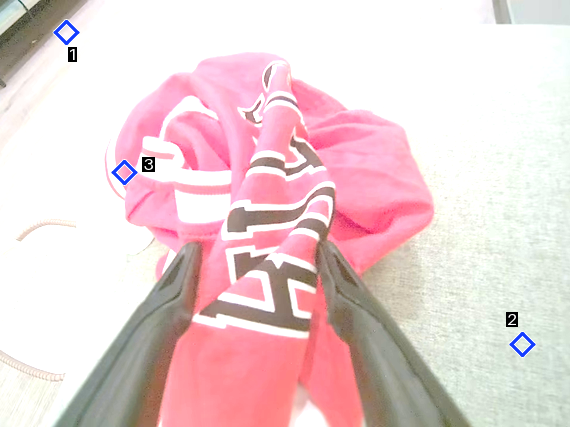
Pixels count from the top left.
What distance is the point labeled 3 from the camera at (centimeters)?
14.4 cm.
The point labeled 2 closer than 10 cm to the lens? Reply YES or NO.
NO.
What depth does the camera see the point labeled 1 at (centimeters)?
137.2 cm.
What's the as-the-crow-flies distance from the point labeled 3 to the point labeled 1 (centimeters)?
184.0 cm.
